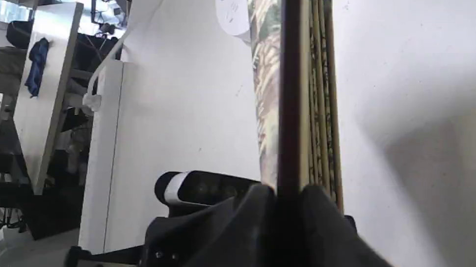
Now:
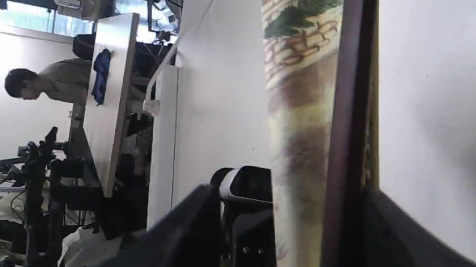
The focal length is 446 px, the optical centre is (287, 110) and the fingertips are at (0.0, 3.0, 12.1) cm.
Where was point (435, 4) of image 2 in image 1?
[384, 18]
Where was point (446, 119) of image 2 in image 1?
[389, 127]
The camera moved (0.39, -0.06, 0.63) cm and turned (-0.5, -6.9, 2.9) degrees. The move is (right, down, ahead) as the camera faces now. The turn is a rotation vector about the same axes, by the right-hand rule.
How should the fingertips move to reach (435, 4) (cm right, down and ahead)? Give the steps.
Match in image 1: (384, 18)
Lens distortion: small
With the camera's turn undone = (384, 18) rotated by (0.5, 6.9, -2.9) degrees = (437, 4)
Parallax in x = 437 - 435 = 2 px, too small to triangulate
Depth ≈ 31.6 cm
Right of the camera = (x - centre x) · depth / focal length = (435 - 287) · 31.6 / 446 = 10.5 cm
Down from the camera = (y - centre y) · depth / focal length = (4 - 110) · 31.6 / 446 = -7.5 cm
Offset = (right, down, depth) - fingertips = (10.5, -7.5, 31.6) - (0.0, 3.0, 12.1) = (10.5, -10.5, 19.5) cm
Between the fingers? no
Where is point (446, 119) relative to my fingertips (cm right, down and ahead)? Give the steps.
Match in image 1: (389, 127)
Lens distortion: small
With the camera's turn undone = (389, 127) rotated by (0.5, 6.9, -2.9) degrees = (448, 117)
Parallax in x = 448 - 446 = 2 px, too small to triangulate
Depth ≈ 29.8 cm
Right of the camera = (x - centre x) · depth / focal length = (446 - 287) · 29.8 / 446 = 10.6 cm
Down from the camera = (y - centre y) · depth / focal length = (119 - 110) · 29.8 / 446 = 0.6 cm
Offset = (right, down, depth) - fingertips = (10.6, 0.6, 29.8) - (0.0, 3.0, 12.1) = (10.6, -2.4, 17.7) cm
Between the fingers? no
